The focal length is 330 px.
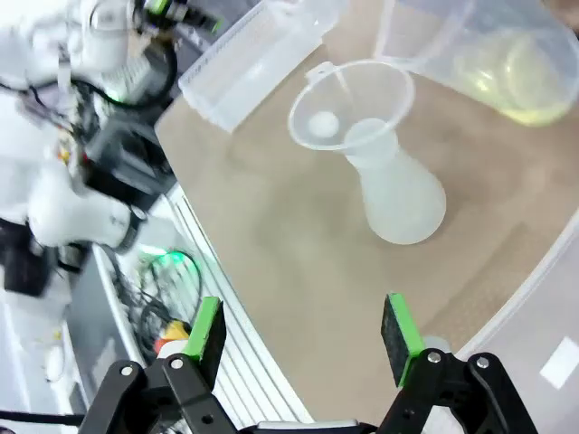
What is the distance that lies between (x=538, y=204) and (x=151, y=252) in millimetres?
808

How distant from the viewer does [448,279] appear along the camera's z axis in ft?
1.150

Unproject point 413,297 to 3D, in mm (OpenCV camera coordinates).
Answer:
(145, 92, 365)

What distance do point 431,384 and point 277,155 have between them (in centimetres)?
50.3

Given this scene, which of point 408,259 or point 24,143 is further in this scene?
point 24,143

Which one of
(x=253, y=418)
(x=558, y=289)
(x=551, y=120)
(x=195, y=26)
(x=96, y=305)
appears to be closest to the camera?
(x=558, y=289)

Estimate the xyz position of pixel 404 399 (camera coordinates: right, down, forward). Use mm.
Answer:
(31, 49, 77)

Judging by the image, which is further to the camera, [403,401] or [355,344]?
[355,344]

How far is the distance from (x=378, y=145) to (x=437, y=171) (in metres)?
0.192

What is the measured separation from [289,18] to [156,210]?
2.099 ft

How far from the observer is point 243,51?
71.4 centimetres

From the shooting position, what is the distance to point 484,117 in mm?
386

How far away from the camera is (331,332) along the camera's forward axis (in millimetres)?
403

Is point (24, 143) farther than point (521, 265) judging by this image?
Yes

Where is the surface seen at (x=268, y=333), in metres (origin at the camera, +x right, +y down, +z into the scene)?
(-0.035, 0.162, 0.450)

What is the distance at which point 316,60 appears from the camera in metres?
0.589

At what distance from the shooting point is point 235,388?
1.984 ft

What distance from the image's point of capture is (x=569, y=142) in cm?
31.0

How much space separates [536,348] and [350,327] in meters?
0.232

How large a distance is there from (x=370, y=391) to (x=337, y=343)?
7.6 centimetres

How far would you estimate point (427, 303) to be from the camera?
0.354 meters

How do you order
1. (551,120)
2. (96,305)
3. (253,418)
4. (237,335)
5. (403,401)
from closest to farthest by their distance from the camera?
(403,401)
(551,120)
(253,418)
(237,335)
(96,305)

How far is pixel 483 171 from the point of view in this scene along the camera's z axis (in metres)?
0.367
